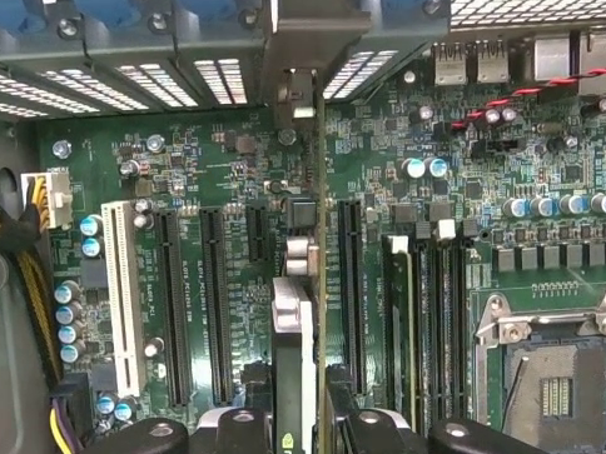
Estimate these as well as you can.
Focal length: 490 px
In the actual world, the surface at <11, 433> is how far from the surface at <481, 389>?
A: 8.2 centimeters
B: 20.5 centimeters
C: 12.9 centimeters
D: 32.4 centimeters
B: 20.5 centimeters
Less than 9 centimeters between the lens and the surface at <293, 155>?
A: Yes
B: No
B: No
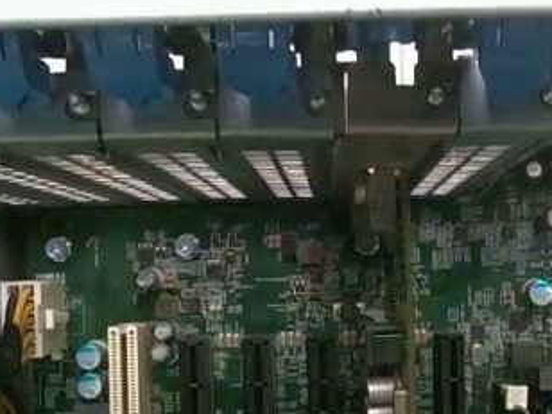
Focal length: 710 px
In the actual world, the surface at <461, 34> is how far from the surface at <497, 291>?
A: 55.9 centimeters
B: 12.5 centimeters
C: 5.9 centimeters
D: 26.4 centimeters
B: 12.5 centimeters
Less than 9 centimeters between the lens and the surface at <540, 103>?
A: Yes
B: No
B: No
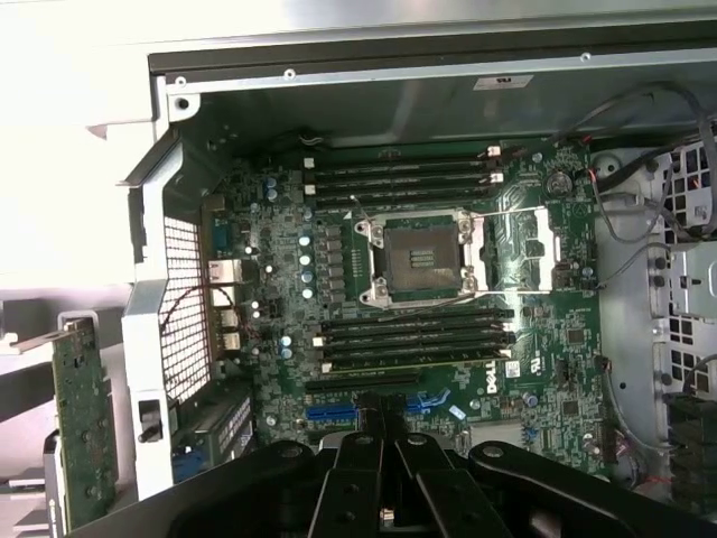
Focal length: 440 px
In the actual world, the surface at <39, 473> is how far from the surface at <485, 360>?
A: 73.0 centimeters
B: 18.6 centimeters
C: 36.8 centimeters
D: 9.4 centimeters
C: 36.8 centimeters
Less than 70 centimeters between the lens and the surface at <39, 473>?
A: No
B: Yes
B: Yes
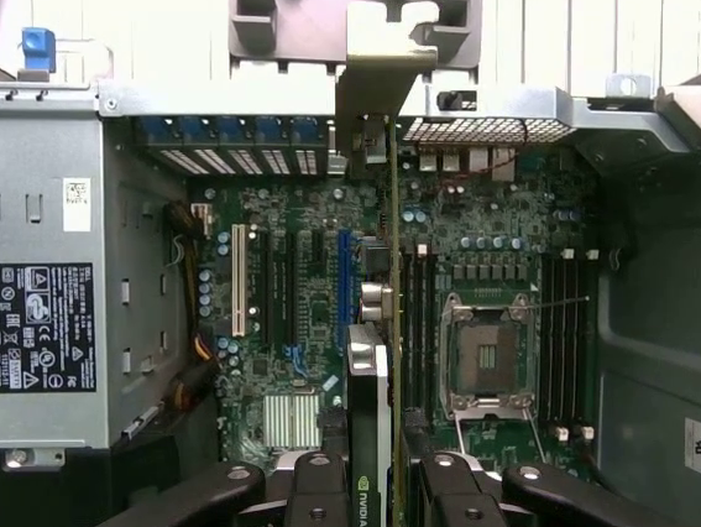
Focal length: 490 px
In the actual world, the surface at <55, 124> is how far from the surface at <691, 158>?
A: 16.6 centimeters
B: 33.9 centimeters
B: 33.9 centimeters
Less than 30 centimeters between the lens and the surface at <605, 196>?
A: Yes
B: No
B: No
